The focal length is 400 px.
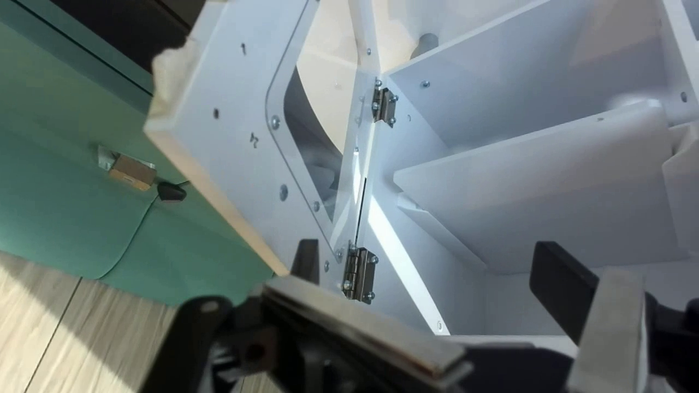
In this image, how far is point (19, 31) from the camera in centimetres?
101.9

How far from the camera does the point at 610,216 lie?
0.371 metres

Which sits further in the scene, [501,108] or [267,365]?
[501,108]

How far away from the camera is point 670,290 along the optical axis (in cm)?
42.1

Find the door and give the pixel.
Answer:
[241, 137]

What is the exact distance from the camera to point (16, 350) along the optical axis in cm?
142.2

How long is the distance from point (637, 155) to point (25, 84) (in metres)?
1.502

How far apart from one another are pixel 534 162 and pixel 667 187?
100mm

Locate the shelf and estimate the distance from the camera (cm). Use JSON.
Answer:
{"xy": [557, 183], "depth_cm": 34.1}

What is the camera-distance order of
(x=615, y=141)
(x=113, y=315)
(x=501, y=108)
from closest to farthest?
(x=615, y=141) → (x=501, y=108) → (x=113, y=315)

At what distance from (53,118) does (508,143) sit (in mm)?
1514

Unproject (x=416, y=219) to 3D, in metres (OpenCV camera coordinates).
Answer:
(0.068, 0.022, 0.422)

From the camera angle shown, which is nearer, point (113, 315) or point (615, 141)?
point (615, 141)

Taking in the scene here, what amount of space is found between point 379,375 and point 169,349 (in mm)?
52

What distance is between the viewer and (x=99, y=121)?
51.36 inches

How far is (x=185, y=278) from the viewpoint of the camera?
6.182 feet

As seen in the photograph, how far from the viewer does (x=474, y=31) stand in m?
0.381

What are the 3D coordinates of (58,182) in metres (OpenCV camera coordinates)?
(-1.043, -0.060, 1.429)

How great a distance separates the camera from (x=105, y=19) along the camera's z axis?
1448mm
